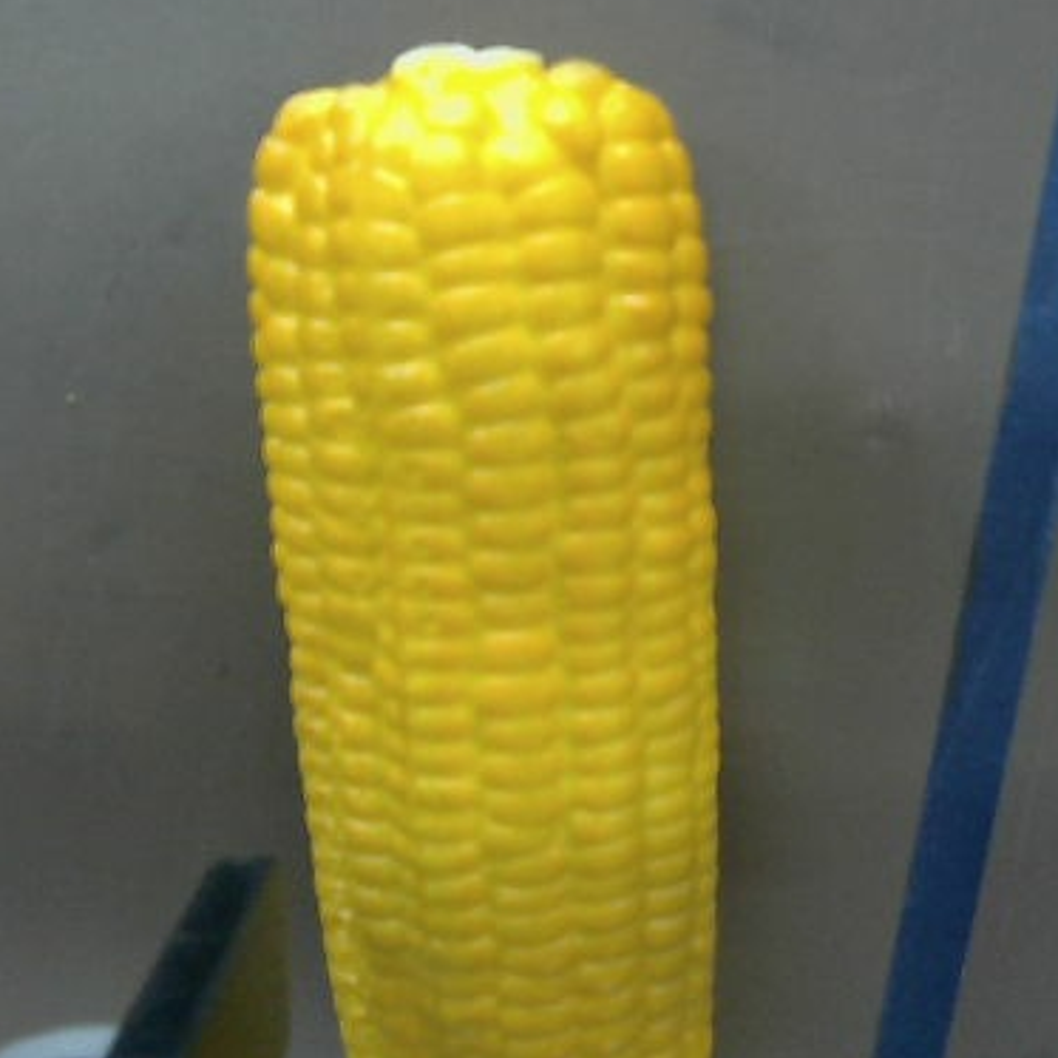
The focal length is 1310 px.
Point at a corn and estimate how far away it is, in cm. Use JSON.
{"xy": [480, 265], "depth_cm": 12.5}
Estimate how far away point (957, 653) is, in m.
0.176
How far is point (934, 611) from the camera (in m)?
0.175
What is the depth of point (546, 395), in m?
0.128
